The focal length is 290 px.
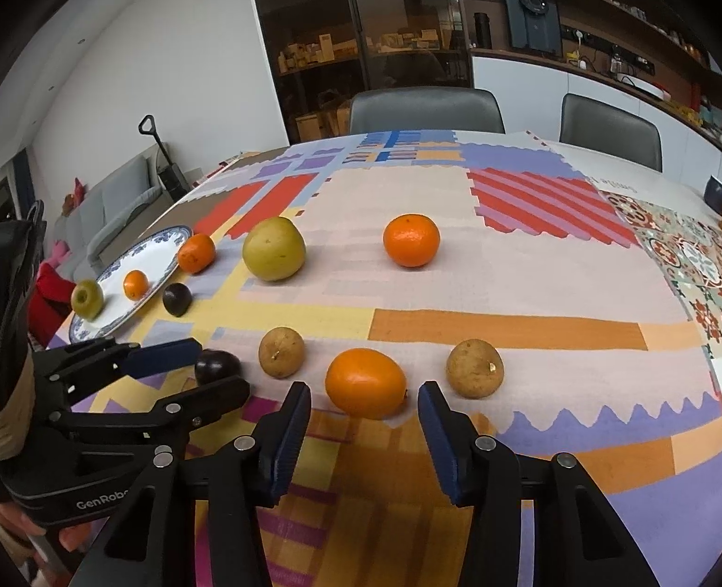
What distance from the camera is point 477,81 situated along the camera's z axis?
0.773 m

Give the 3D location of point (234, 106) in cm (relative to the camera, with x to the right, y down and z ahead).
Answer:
(-75.8, -114.1, 134.6)

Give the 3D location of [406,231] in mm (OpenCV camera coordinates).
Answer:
(30, -42, 187)

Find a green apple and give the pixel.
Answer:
(86, 298)

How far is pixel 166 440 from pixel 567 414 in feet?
0.593

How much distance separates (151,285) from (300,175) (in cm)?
27.2

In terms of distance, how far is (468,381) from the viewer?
116mm

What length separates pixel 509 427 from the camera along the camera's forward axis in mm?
111

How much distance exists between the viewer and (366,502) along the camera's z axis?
99 mm

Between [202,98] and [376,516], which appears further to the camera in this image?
[202,98]

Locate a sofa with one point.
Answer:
(108, 214)

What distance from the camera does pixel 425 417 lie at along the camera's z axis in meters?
0.096

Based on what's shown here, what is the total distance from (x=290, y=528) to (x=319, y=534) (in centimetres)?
1.4

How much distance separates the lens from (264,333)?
181 millimetres

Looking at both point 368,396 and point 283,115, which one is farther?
point 283,115

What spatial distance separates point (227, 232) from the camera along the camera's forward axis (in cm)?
30.9

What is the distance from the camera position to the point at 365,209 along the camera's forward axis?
28.5 cm

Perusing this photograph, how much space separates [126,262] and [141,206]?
5.584ft

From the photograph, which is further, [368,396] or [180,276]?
[180,276]
